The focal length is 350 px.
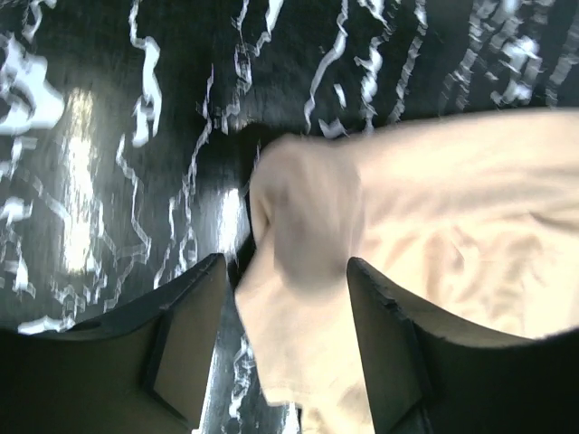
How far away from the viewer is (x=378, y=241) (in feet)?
0.795

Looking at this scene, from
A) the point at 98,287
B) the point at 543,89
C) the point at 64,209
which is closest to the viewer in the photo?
the point at 64,209

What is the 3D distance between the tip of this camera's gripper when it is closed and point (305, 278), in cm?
4.5

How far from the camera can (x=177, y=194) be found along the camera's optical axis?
207 mm

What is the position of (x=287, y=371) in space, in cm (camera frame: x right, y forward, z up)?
(-0.3, 27.1, -11.6)

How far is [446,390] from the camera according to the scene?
0.198 ft

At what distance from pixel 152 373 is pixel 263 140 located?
15.8 centimetres

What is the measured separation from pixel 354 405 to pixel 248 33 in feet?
0.935

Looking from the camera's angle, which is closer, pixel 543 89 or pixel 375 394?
pixel 375 394

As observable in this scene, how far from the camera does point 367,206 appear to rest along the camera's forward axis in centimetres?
22.0

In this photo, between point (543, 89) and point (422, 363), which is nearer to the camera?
point (422, 363)

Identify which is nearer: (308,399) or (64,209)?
(64,209)

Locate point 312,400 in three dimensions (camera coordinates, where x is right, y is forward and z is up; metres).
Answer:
(0.017, 0.275, -0.141)

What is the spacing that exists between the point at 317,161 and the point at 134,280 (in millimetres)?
134

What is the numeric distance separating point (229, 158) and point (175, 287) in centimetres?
11.8

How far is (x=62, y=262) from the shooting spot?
20.1 cm

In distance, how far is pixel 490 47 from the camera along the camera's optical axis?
23.4 centimetres

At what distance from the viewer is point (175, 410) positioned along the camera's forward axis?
3.56 inches

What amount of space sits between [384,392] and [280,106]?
0.162 m

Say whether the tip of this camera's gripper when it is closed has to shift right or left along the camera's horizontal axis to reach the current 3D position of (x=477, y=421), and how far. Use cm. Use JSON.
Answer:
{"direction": "right", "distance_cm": 3.2}

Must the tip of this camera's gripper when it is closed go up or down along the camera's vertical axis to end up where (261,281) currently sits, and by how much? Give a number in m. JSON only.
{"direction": "down", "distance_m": 0.020}

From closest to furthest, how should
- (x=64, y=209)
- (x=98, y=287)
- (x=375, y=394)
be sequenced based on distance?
(x=375, y=394) < (x=64, y=209) < (x=98, y=287)

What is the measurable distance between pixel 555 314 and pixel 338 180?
329 mm

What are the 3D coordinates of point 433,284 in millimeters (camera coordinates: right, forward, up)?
(118, 290, -53)

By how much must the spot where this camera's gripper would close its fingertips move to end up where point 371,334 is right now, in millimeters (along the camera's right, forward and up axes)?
(28, -34, -18)

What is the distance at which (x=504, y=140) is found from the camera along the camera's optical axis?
249 mm

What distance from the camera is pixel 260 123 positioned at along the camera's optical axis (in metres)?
0.206
